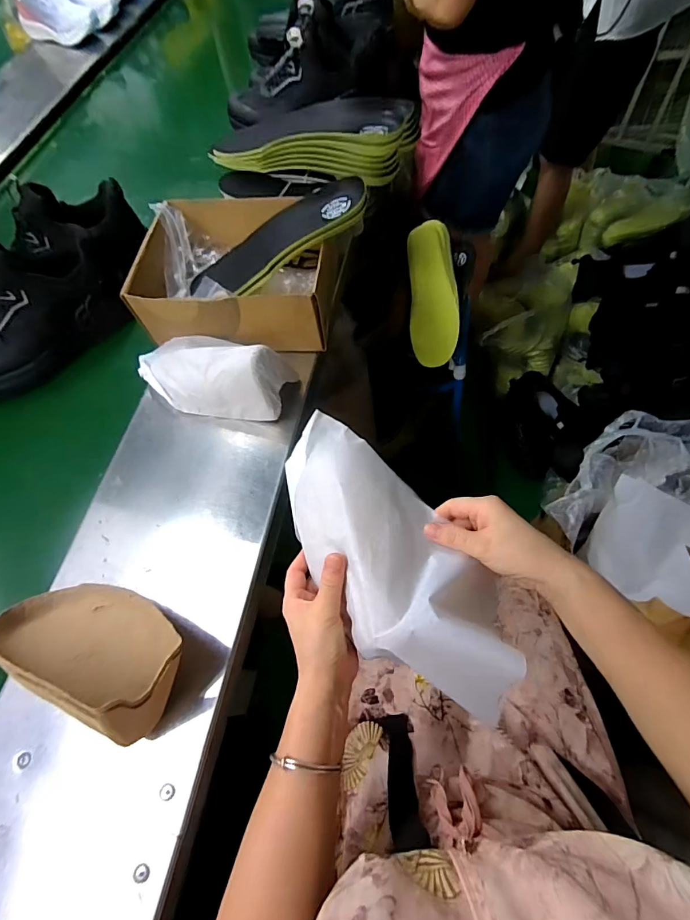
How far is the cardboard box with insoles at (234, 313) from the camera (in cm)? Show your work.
Edge pixels: (128, 272), (341, 283)
Physical size across the view ≈ 31.5 cm
Size in pixels = √((341 − 128)² + (283 − 272)²) = 213 px
Focal length ≈ 420 px
Distance from the camera = focal length × physical size ÷ size in pixels = 420 × 31.5 ÷ 213 = 62.1 cm
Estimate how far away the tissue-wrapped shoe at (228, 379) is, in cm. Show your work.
Edge pixels: (141, 356), (297, 381)
Physical size across the view ≈ 21.5 cm
Size in pixels = √((297 − 141)² + (381 − 356)²) = 158 px
Distance from the camera = focal length × physical size ÷ size in pixels = 420 × 21.5 ÷ 158 = 57.2 cm
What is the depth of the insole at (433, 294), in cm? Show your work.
Edge pixels: (431, 220), (435, 368)
Physical size across the view ≈ 32.4 cm
Size in pixels = √((435 − 431)² + (368 − 220)²) = 148 px
Distance from the camera = focal length × physical size ÷ size in pixels = 420 × 32.4 ÷ 148 = 91.9 cm
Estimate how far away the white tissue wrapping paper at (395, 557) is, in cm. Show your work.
Edge pixels: (287, 461), (503, 703)
Physical size across the view ≈ 29.7 cm
Size in pixels = √((503 − 287)² + (703 − 461)²) = 324 px
Distance from the camera = focal length × physical size ÷ size in pixels = 420 × 29.7 ÷ 324 = 38.5 cm
